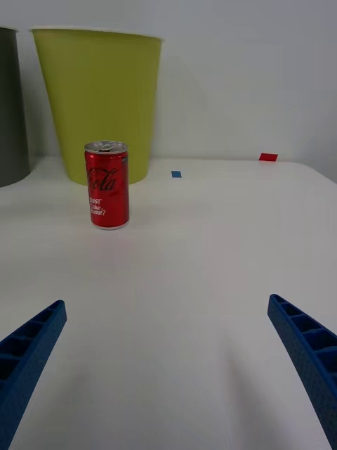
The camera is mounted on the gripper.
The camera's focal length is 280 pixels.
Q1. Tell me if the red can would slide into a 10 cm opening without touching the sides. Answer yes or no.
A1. yes

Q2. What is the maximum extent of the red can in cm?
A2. 11.0 cm

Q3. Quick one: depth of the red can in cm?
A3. 33.1 cm

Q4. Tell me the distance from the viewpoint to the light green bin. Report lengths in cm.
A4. 40.8 cm

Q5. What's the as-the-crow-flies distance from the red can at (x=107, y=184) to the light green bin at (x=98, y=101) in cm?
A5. 15.9 cm

